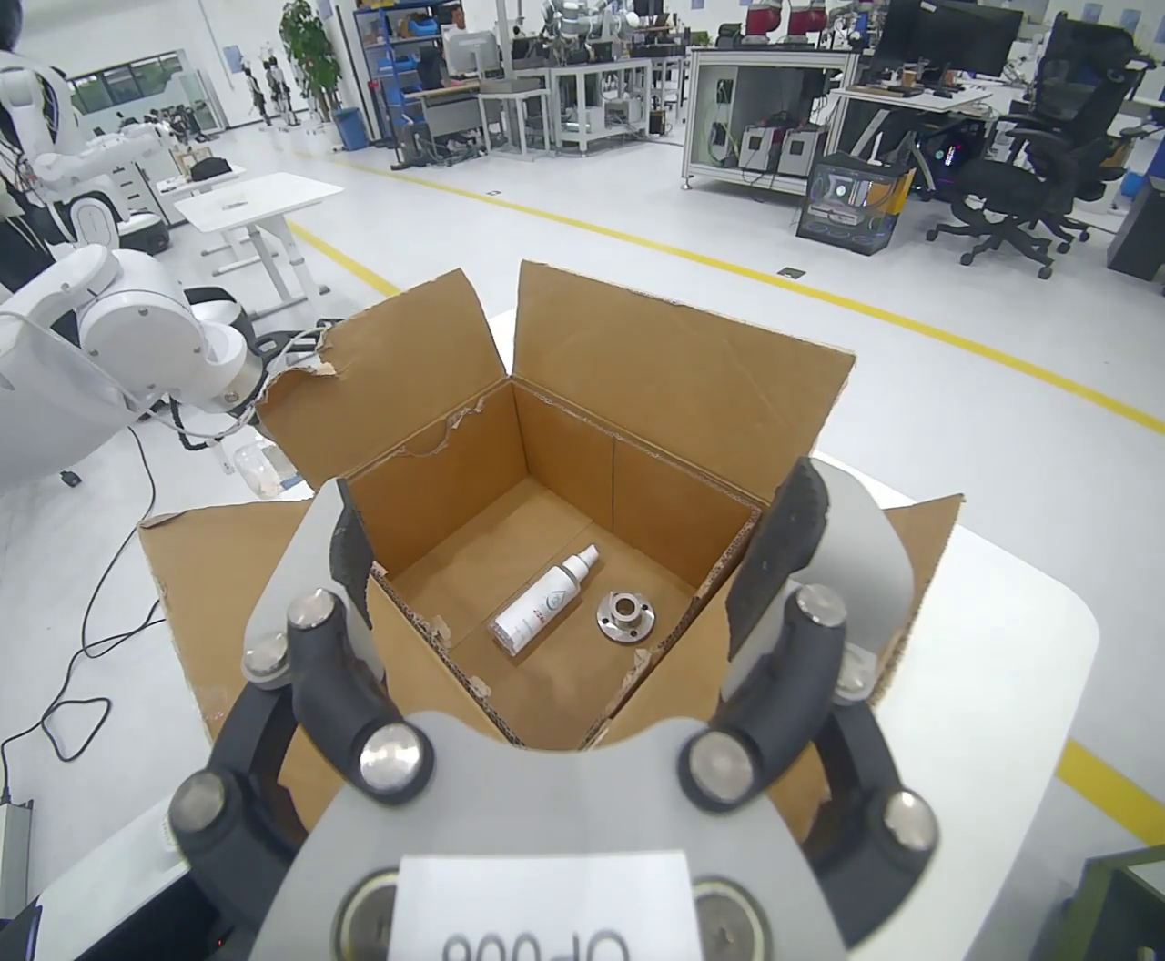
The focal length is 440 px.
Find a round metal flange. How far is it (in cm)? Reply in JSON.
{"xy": [624, 615], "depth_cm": 44.0}
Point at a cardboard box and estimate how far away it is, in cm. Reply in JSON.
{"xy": [644, 429], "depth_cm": 39.3}
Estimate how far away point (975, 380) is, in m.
1.58
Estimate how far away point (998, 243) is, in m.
2.25
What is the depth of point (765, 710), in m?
0.06
